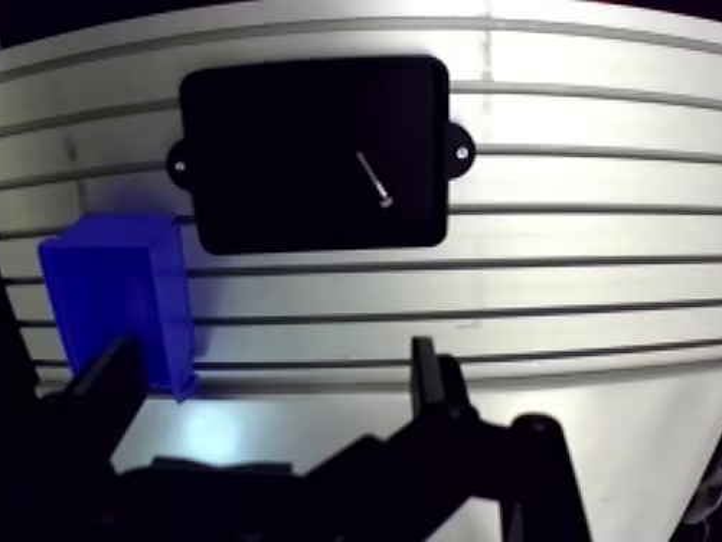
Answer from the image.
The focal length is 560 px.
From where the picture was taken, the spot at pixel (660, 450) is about 21.8 inches away.
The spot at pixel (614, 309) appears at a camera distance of 19.2 inches.
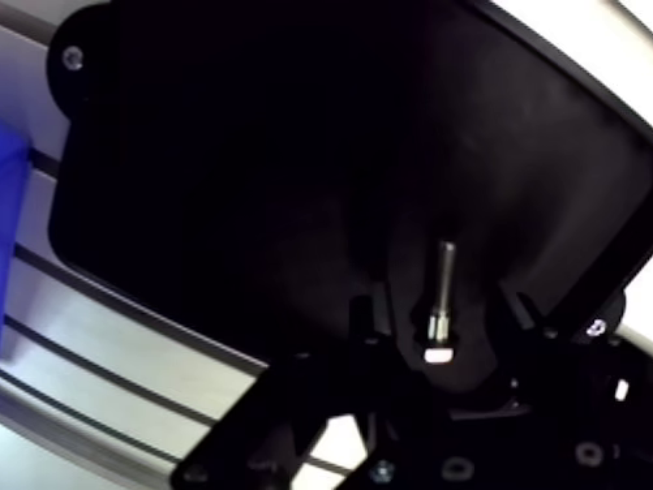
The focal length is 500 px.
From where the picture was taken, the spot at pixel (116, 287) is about 7.1 inches away.
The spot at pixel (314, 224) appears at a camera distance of 6.7 inches.
